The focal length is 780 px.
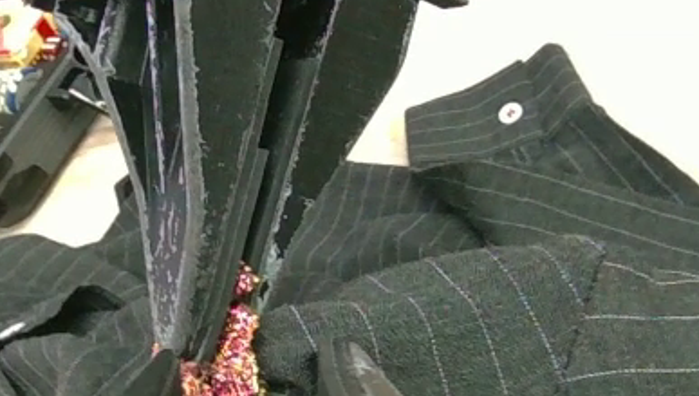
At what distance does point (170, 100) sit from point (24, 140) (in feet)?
1.333

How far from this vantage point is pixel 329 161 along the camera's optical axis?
159 mm

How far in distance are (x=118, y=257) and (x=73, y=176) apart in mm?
157

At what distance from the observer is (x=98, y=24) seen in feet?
0.677

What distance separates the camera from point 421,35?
490 millimetres

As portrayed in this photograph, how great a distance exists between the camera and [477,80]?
0.446 m

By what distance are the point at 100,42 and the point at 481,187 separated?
0.191 meters

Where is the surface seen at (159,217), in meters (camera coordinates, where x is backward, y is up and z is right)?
(-0.163, -0.004, -0.041)

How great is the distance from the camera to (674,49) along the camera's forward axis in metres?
0.406

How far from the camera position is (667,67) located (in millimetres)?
400

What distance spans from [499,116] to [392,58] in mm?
252

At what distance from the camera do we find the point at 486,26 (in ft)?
1.553

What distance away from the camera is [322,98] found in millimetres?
156

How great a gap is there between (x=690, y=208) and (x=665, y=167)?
4.5cm

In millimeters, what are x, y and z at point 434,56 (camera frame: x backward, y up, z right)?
(-474, 82, 48)

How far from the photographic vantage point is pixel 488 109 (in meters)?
0.413

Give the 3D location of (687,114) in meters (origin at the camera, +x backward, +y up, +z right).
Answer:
(-0.377, 0.037, 0.151)
